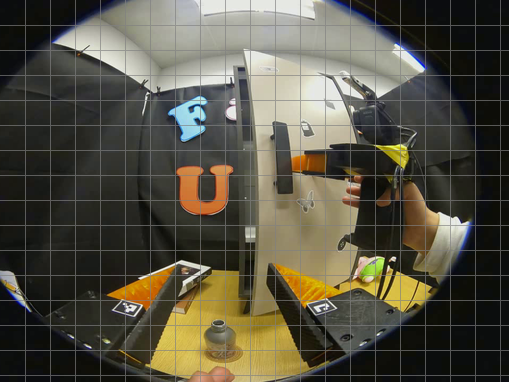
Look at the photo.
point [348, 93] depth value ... 106.2 centimeters.
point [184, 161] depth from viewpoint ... 84.7 centimeters.
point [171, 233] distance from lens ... 80.0 centimeters.
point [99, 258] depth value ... 49.7 centimeters.
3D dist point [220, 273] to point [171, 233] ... 35.3 centimeters.
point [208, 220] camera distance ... 81.2 centimeters.
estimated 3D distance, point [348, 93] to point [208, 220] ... 157.6 centimeters.
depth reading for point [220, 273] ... 75.5 centimeters.
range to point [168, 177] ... 82.4 centimeters.
